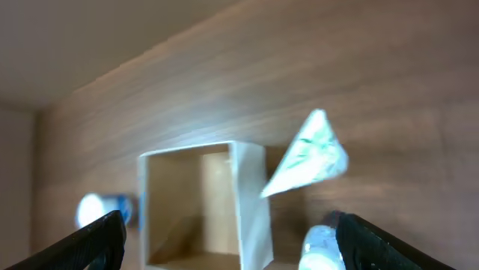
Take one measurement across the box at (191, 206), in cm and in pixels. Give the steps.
True size ~ 20.8 cm
Edges: (140, 208), (268, 204)
Apparent size = sqrt((268 - 140)**2 + (208 - 204)**2) = 128 px
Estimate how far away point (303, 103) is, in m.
0.390
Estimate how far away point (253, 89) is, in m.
0.438
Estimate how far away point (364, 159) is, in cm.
33.9
